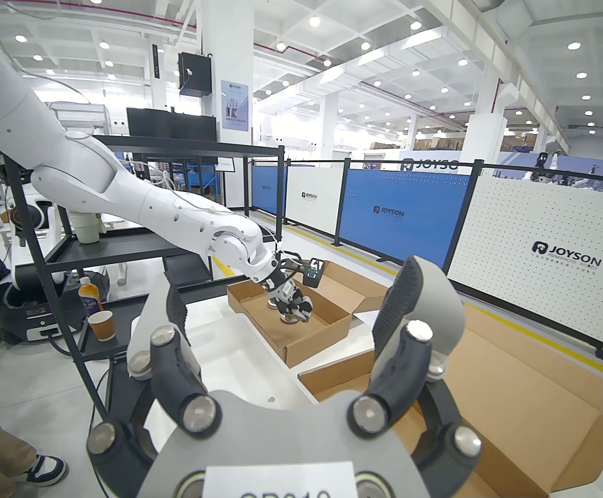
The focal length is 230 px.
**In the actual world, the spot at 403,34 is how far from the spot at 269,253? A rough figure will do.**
Best guess: 447 centimeters.

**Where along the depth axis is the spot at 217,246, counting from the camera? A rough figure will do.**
It's 47 centimeters away.

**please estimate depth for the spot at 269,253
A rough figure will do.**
Somewhere near 51 centimeters.

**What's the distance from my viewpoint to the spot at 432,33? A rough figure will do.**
The spot at 432,33 sits about 281 centimeters away.

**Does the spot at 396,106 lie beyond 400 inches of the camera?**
No

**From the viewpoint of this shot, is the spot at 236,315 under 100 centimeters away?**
Yes

